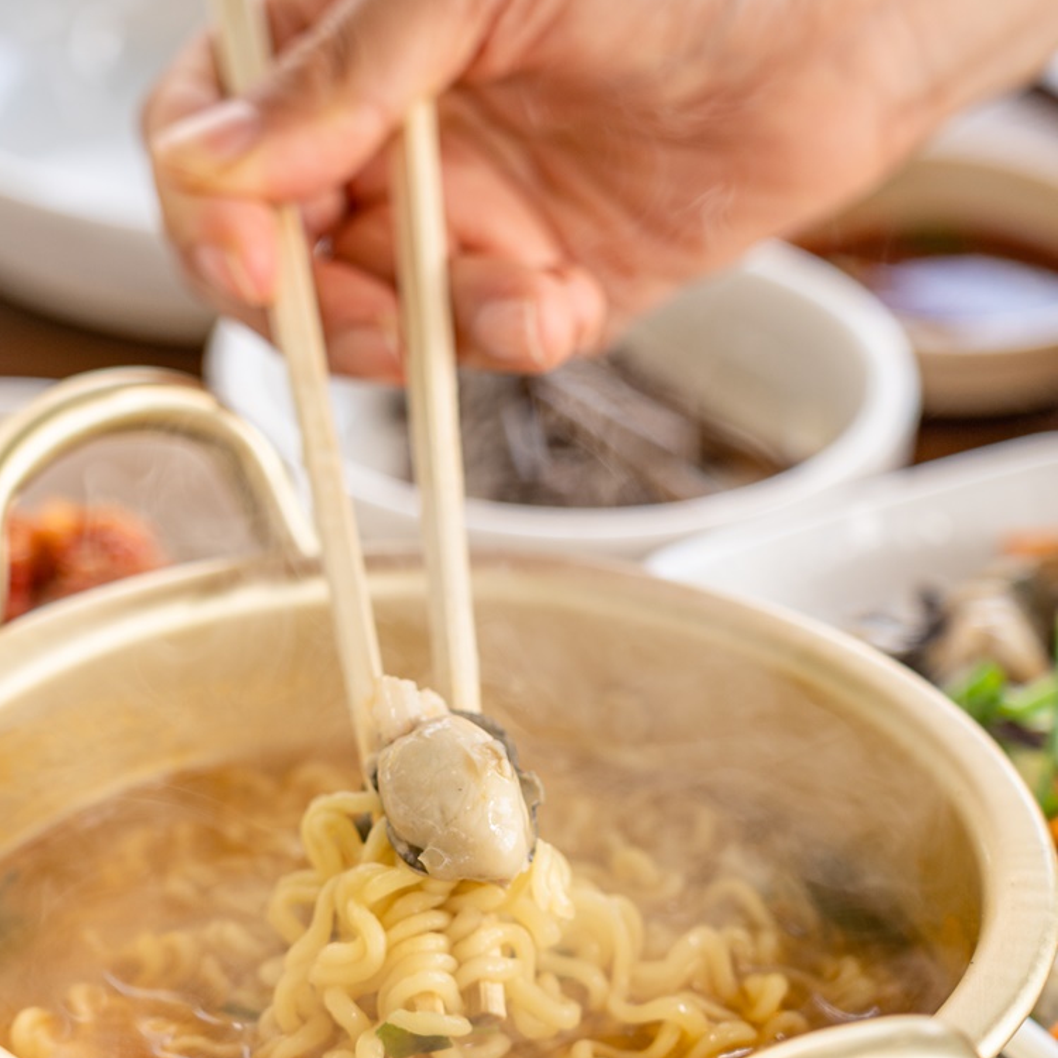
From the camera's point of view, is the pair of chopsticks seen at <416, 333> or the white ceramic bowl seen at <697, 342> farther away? the white ceramic bowl
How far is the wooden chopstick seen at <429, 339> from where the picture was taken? about 453 mm
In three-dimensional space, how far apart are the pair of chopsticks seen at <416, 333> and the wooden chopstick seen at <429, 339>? about 3 mm
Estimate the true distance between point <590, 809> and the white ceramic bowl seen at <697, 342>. about 240 mm
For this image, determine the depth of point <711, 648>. about 435 mm
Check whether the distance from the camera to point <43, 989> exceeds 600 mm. no
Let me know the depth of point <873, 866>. about 425 mm
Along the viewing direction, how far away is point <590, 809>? about 440 mm
